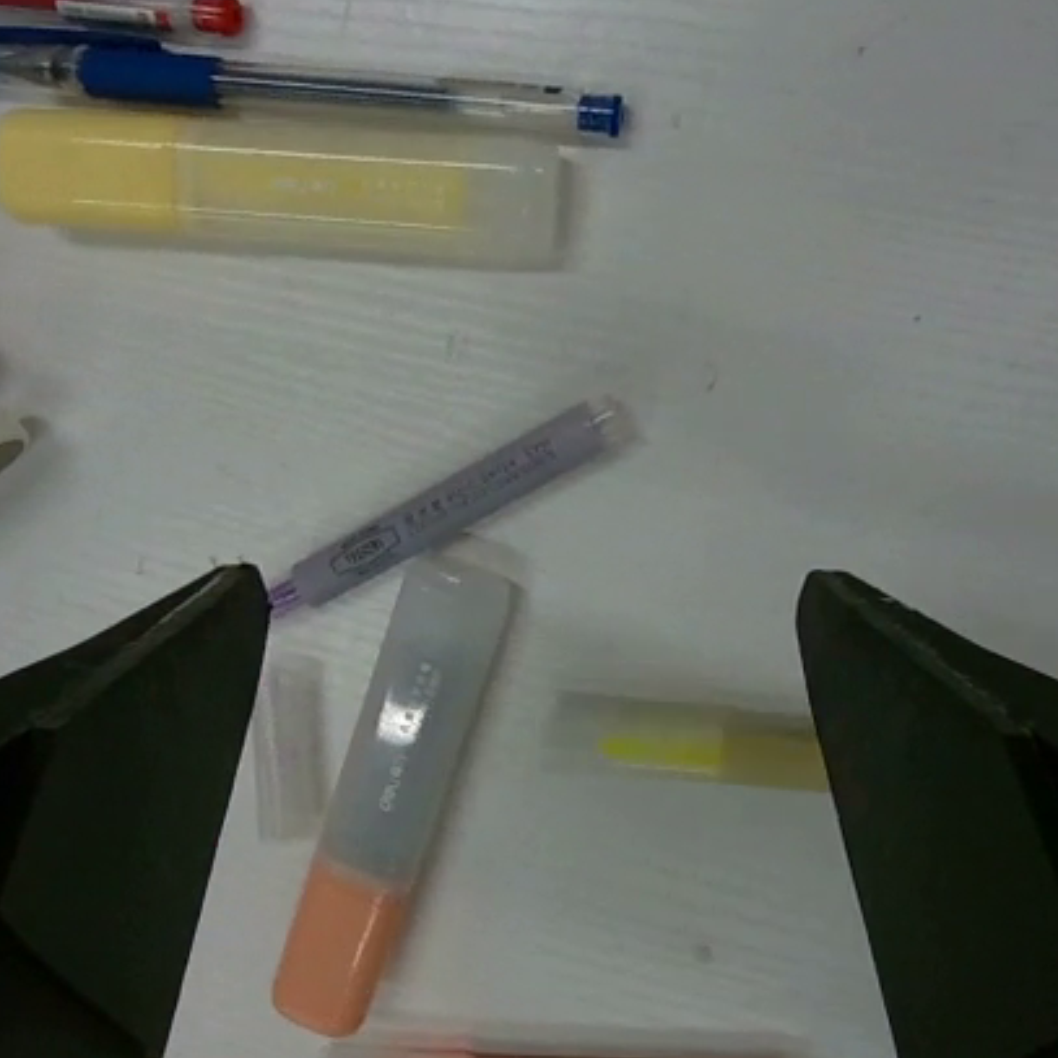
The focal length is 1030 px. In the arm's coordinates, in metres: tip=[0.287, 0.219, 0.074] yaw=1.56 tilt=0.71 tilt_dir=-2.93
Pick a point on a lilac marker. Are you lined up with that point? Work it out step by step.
Lilac marker: at (583, 432)
Where the gripper would land if it went straight down: (591, 493)
Error right in the image ≈ -0.001 m
Error up in the image ≈ 0.014 m
Image right, in the arm's axes = (cos(yaw), sin(yaw)) = (cos(1.56), sin(1.56)) = (0.011, 1.000)
Image up, in the arm's axes = (-sin(yaw), cos(yaw)) = (-1.000, 0.011)
Move = error right · image right + error up · image up = -0.001 · (0.011, 1.000) + 0.014 · (-1.000, 0.011) = (-0.014, -0.001) m
New position = tip + move = (0.287, 0.219) + (-0.014, -0.001) = (0.273, 0.218) m
Length of the move = √((-0.014)² + (-0.001)²) = 0.014 m
Lined up (within 0.02 m)? 0.014 < 0.02, so yes
